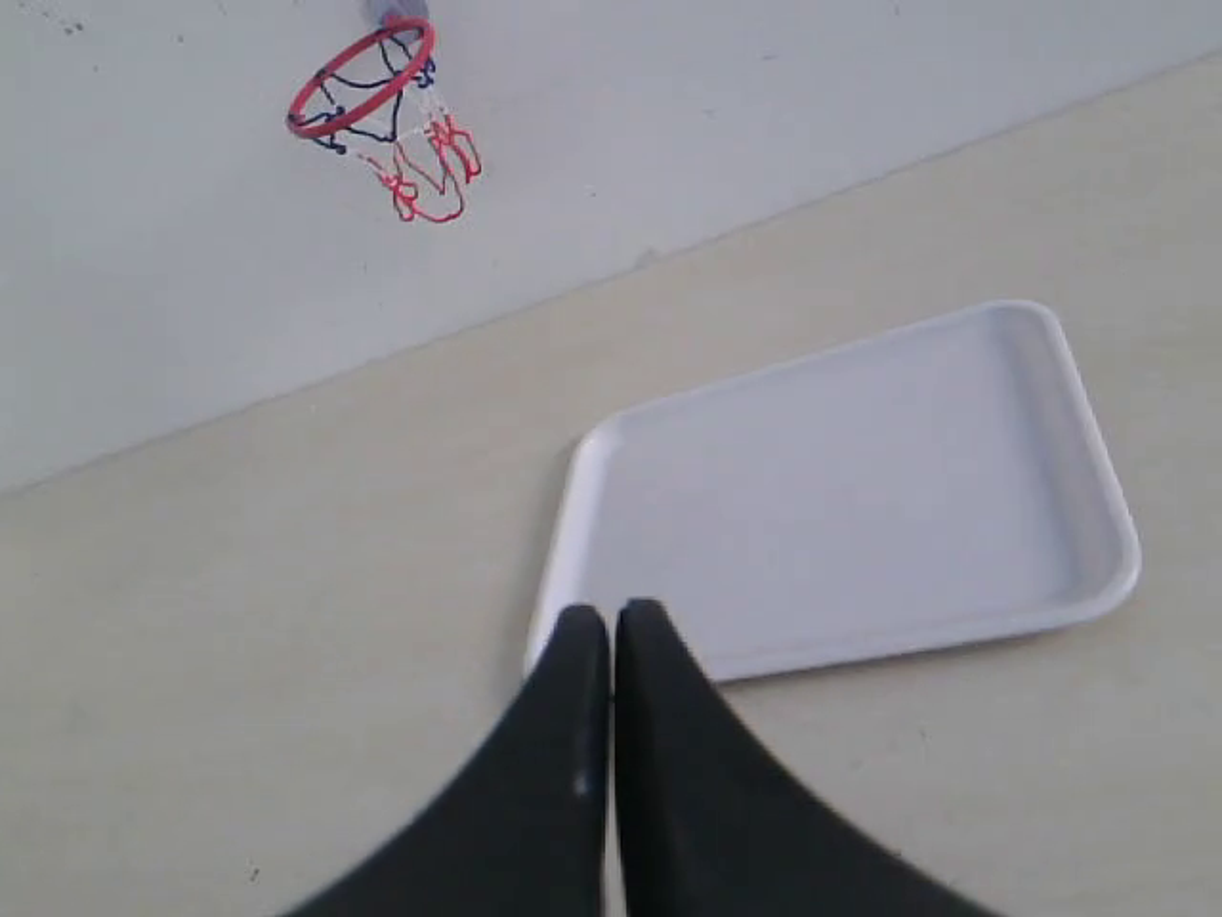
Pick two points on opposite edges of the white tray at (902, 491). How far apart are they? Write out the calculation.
Actual size ~ 26.4 cm
Edge pixels: (551, 559), (1105, 448)
Size in pixels = sqrt((1105 - 551)**2 + (559 - 448)**2) = 565 px
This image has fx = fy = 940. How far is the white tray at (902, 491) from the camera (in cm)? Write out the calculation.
Depth = focal length * actual size / size in pixels = 940 * 26.4 / 565 = 43.9 cm
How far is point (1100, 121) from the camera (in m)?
0.564
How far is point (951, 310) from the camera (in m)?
0.501
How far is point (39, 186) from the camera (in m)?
0.731
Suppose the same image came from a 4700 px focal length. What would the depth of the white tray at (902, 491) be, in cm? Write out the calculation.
Depth = focal length * actual size / size in pixels = 4700 * 26.4 / 565 = 219.6 cm
